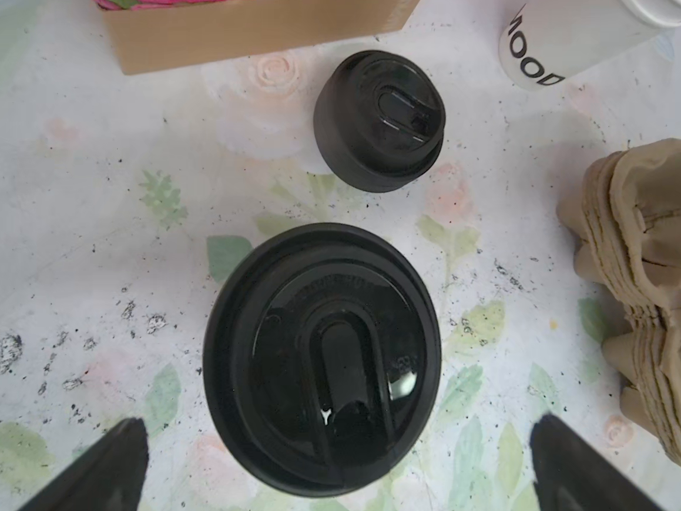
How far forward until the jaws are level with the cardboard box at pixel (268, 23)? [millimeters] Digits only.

207

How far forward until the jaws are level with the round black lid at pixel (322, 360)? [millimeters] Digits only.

33

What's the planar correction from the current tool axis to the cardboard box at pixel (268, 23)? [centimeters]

left by 4.6; up by 7.8

